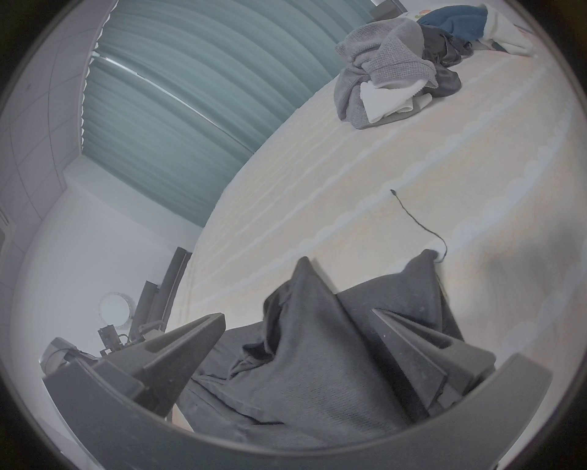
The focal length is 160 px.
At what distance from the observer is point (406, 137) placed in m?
0.145

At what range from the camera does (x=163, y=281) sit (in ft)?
5.668

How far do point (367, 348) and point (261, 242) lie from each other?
0.235 meters

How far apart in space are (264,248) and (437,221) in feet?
0.765

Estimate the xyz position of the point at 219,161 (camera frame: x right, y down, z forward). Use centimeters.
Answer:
(-79.3, -79.3, 152.5)

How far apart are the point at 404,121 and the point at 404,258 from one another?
0.190 meters

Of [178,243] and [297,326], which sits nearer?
[297,326]

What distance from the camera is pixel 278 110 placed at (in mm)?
1131

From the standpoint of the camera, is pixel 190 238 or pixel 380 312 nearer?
pixel 380 312

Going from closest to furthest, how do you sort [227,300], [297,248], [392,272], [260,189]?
[392,272] → [297,248] → [227,300] → [260,189]

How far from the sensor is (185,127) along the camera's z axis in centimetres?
118.6

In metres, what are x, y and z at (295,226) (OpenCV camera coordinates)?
(0.004, -0.013, 0.228)

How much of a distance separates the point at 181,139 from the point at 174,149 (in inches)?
6.89

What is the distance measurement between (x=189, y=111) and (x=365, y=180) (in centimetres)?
174.7

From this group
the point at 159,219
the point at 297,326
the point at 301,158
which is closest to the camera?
the point at 297,326

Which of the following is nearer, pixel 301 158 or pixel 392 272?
pixel 392 272

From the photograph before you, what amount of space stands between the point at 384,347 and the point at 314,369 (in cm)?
6.0

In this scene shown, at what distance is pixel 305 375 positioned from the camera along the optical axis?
0.106 meters

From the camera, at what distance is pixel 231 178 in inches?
67.28

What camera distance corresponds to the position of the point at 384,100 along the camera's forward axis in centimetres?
15.3

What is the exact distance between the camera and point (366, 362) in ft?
0.271

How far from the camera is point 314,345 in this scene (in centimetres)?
11.7

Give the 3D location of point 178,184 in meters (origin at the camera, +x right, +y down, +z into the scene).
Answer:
(-1.496, -0.669, 1.749)
